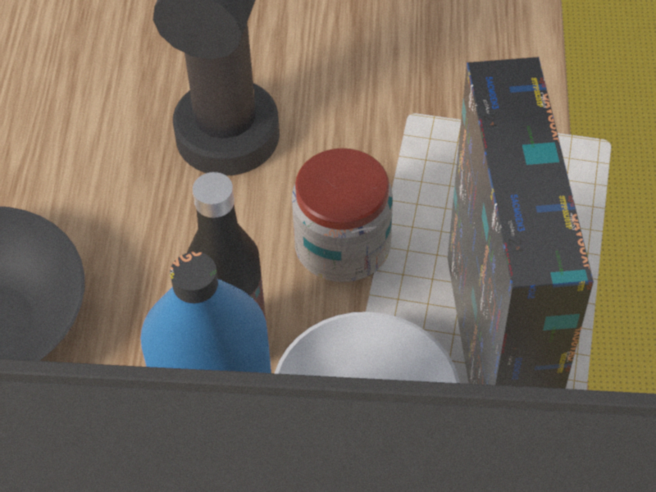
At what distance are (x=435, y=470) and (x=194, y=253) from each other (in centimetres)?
25.0

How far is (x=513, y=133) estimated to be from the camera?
3.264ft

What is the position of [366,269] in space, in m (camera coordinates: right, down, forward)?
(0.035, 0.021, 1.228)

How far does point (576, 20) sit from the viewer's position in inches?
101.70

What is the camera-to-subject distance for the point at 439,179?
1308 millimetres

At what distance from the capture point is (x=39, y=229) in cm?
123.0

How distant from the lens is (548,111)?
1.007m

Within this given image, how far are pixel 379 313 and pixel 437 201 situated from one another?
170 millimetres

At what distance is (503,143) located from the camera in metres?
0.989

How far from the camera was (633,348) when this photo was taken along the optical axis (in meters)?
2.166

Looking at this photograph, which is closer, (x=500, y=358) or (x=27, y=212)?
(x=500, y=358)

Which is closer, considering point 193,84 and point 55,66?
point 193,84

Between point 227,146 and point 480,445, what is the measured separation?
2.164 ft

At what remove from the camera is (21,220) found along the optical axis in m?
1.233

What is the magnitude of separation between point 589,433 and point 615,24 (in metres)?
2.021

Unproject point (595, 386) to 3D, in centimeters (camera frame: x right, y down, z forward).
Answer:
(42.1, 22.1, 212.8)

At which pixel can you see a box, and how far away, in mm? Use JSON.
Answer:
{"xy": [515, 233], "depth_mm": 943}
